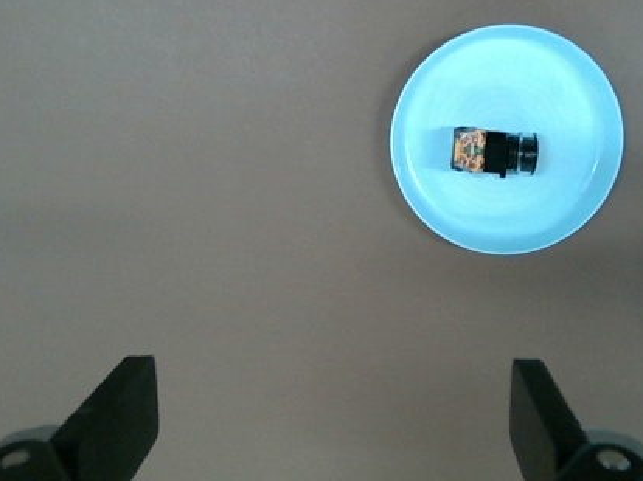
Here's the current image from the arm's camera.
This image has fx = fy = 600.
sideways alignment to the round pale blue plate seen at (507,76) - 12.1 centimeters right
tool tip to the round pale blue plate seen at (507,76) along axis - 33.9 centimeters
